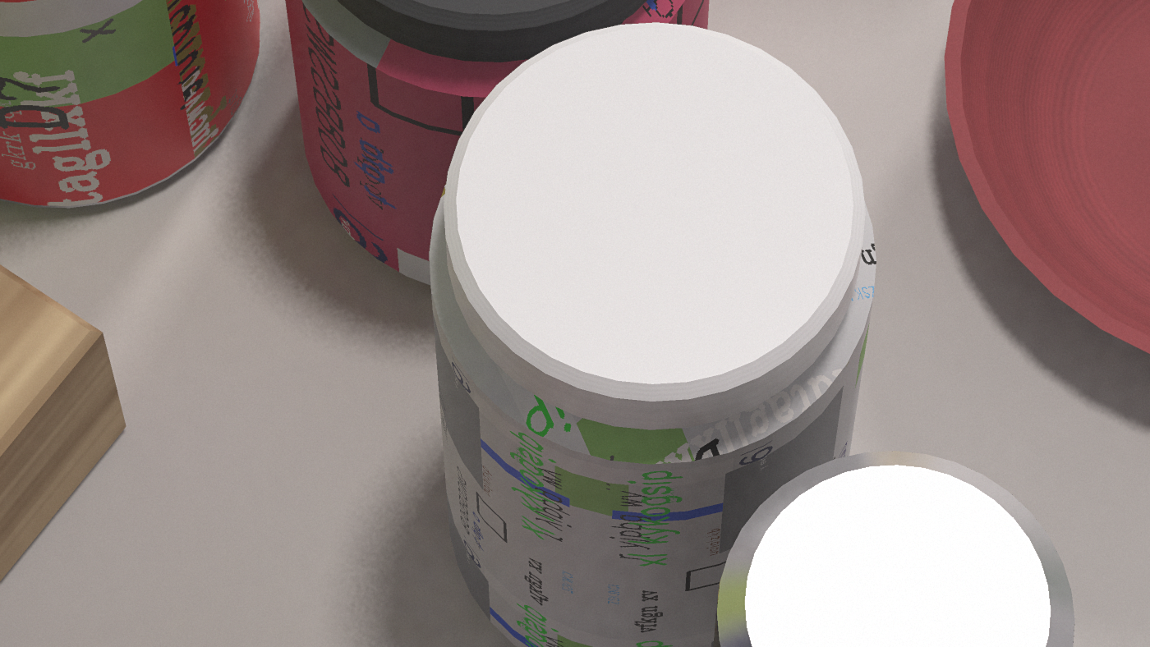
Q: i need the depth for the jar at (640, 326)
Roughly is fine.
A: 642 millimetres.
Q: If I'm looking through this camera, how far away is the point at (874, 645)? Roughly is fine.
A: 617 millimetres.
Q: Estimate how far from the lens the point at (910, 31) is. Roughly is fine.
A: 812 millimetres.
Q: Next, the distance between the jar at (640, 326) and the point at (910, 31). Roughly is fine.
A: 187 millimetres.
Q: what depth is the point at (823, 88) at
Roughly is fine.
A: 806 millimetres.
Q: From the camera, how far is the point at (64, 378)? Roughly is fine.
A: 734 millimetres.
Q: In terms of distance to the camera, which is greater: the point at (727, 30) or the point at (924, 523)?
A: The point at (727, 30).
